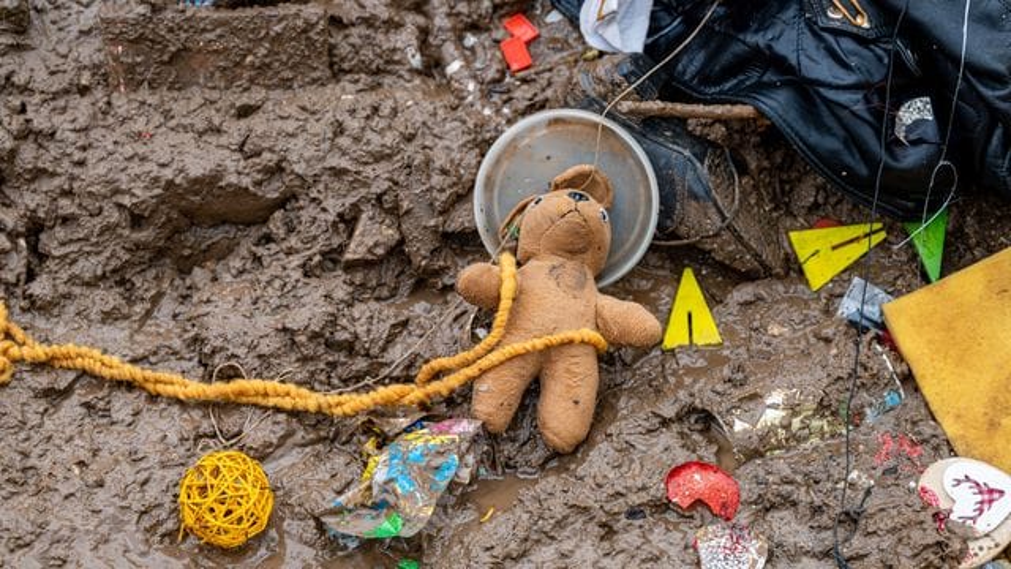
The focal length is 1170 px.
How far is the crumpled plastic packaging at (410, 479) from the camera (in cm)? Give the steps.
Edge pixels: (467, 418), (351, 537)
Real span ~ 38.8 cm
Span in pixels = sqrt((467 - 351)**2 + (537 - 418)**2) = 166 px
Distance = focal length * real span / span in pixels = 1170 * 38.8 / 166 = 273.5 cm
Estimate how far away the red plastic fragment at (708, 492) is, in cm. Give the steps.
Edge pixels: (664, 478), (740, 497)
Real span ~ 18.7 cm
Span in pixels = sqrt((740 - 664)**2 + (497 - 478)**2) = 78 px
Distance = focal length * real span / span in pixels = 1170 * 18.7 / 78 = 280.5 cm
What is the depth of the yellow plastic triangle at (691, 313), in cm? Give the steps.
Edge pixels: (688, 266), (688, 346)
Real span ~ 21.2 cm
Span in pixels = 346 - 266 = 80 px
Distance = focal length * real span / span in pixels = 1170 * 21.2 / 80 = 310.1 cm
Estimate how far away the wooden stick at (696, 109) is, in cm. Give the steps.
Edge pixels: (615, 107), (759, 112)
Real span ~ 37.4 cm
Span in pixels = sqrt((759 - 615)**2 + (112 - 107)**2) = 144 px
Distance = focal length * real span / span in pixels = 1170 * 37.4 / 144 = 303.9 cm
